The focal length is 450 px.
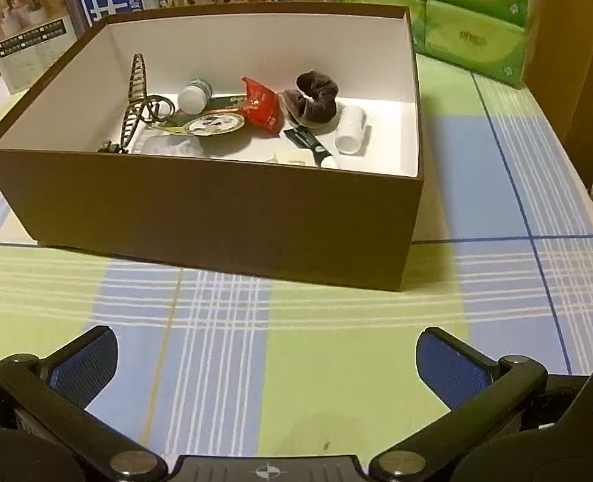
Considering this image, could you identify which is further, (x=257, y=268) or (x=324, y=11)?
(x=324, y=11)

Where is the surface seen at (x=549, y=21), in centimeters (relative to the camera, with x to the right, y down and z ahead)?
(46.4, -38.6, 66.3)

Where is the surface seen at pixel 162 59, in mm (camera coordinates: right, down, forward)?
(-153, -210, 485)

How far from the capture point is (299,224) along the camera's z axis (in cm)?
29.6

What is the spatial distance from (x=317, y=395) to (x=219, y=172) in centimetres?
15.7

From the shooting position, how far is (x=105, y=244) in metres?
0.36

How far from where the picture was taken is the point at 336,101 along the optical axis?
488 mm

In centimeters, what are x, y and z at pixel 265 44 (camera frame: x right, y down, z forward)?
(-3.1, -20.7, 45.2)

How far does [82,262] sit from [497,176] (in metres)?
0.39

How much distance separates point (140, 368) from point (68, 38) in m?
0.50

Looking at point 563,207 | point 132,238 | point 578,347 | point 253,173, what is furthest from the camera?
point 563,207

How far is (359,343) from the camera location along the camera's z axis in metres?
0.32

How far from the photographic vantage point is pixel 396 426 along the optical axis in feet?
0.90

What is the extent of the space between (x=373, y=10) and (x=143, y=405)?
0.40 m

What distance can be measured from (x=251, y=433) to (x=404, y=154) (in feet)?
0.91

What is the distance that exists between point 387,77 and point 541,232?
0.23 m

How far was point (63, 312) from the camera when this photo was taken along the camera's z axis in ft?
1.12

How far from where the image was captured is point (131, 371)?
0.31 metres

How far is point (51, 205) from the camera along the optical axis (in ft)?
1.10

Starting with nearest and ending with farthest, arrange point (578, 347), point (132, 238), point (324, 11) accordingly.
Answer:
point (578, 347)
point (132, 238)
point (324, 11)

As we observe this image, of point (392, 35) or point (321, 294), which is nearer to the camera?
point (321, 294)

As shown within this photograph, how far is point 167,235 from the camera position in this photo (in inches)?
13.19

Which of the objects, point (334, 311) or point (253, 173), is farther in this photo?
point (334, 311)
